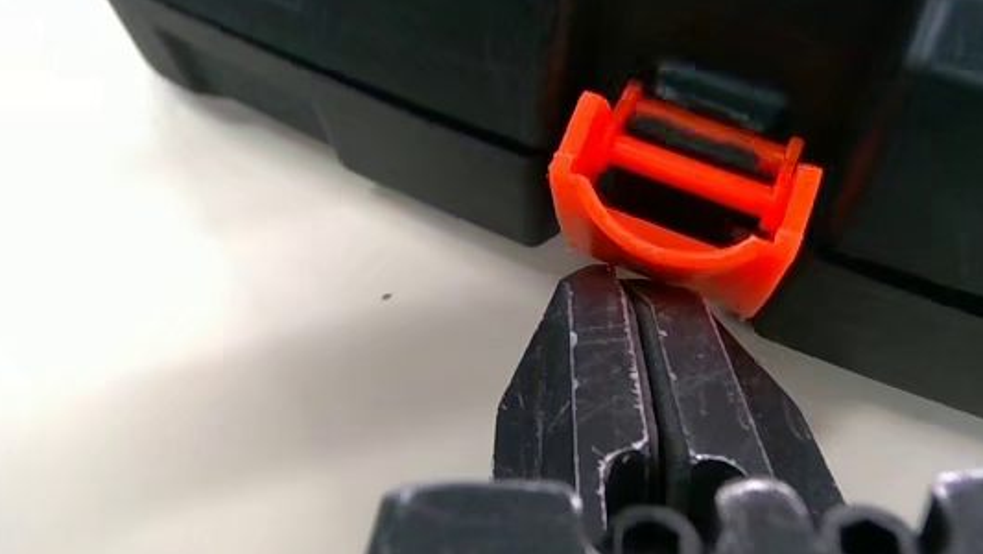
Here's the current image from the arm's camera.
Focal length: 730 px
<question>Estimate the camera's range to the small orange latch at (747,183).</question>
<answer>About 8 centimeters</answer>
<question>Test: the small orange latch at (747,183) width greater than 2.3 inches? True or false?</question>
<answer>False</answer>
